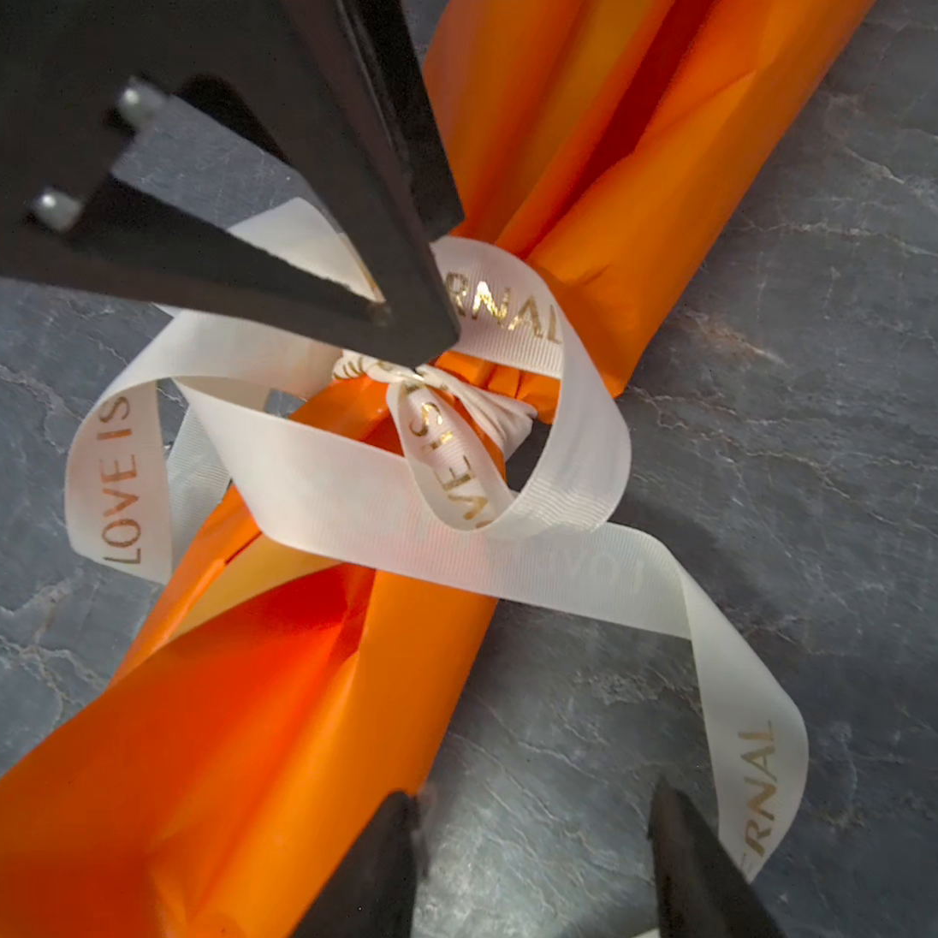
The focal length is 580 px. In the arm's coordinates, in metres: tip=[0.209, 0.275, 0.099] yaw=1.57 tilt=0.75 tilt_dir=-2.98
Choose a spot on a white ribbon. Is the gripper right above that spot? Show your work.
White ribbon: at (442, 525)
Spot straight below the gripper: (568, 748)
Error right in the image ≈ -0.022 m
Error up in the image ≈ 0.052 m
Image right, in the arm's axes = (cos(yaw), sin(yaw)) = (cos(1.57), sin(1.57)) = (0.001, 1.000)
Image up, in the arm's axes = (-sin(yaw), cos(yaw)) = (-1.000, 0.001)
Move = error right · image right + error up · image up = -0.022 · (0.001, 1.000) + 0.052 · (-1.000, 0.001) = (-0.052, -0.022) m
Target = tip + move = (0.209, 0.275) + (-0.052, -0.022) = (0.157, 0.253) m
Length of the move = √((-0.052)² + (-0.022)²) = 0.056 m
Lined up (within 0.02 m)? 0.056 ≥ 0.02, so no
